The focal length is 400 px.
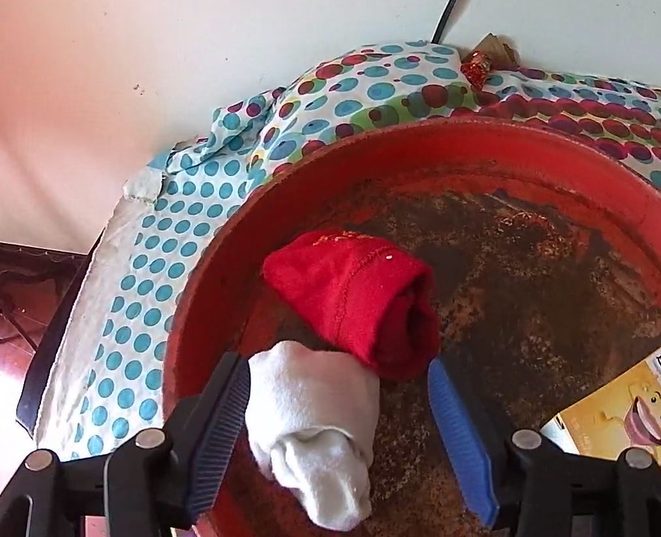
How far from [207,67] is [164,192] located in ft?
0.653

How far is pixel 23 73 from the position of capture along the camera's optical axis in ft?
1.691

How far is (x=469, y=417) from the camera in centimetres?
8.4

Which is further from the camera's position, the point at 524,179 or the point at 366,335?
the point at 524,179

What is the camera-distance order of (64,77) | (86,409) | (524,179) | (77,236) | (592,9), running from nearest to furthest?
(524,179) < (592,9) < (86,409) < (64,77) < (77,236)

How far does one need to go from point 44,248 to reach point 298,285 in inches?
52.48

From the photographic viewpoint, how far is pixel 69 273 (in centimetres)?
111.1

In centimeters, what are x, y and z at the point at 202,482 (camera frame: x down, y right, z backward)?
(4.6, -2.7, -7.3)

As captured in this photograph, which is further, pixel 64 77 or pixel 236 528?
pixel 64 77

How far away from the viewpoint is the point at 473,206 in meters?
0.257

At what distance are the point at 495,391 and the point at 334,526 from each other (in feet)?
0.342

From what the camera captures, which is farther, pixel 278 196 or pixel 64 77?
pixel 64 77

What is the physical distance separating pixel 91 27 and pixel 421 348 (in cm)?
61.3

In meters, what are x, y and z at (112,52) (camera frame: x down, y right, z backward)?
(-0.318, -0.329, -0.468)

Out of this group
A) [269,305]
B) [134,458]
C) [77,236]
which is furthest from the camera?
[77,236]

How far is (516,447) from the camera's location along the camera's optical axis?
71 millimetres

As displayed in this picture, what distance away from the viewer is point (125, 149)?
635 millimetres

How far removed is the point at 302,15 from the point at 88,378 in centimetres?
48.6

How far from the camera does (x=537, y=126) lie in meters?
0.241

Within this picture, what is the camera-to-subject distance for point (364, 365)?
17.4 cm

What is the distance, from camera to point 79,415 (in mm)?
364

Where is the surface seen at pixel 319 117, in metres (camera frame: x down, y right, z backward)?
(-0.128, -0.010, -0.322)

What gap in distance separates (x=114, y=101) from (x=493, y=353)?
2.128 feet
